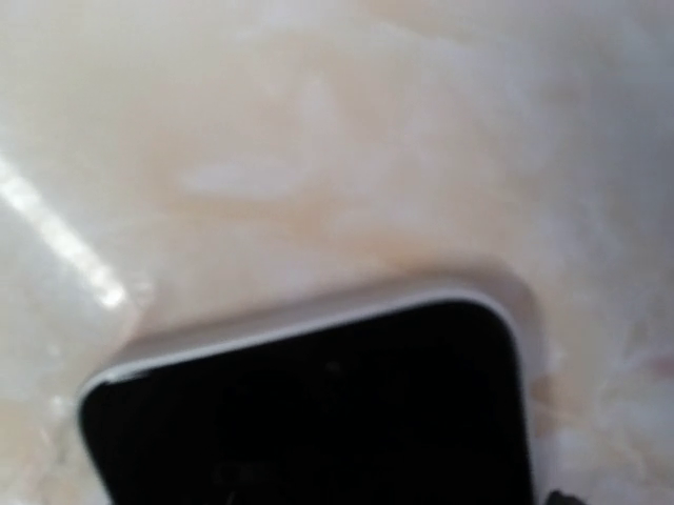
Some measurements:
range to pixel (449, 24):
0.076 metres
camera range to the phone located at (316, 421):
0.080 metres
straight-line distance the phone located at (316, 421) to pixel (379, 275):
0.025 metres
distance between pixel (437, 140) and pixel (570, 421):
0.058 metres
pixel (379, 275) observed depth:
0.084 metres
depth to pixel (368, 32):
0.075 metres
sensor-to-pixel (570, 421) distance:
0.093 metres
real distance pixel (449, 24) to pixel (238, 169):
0.038 metres
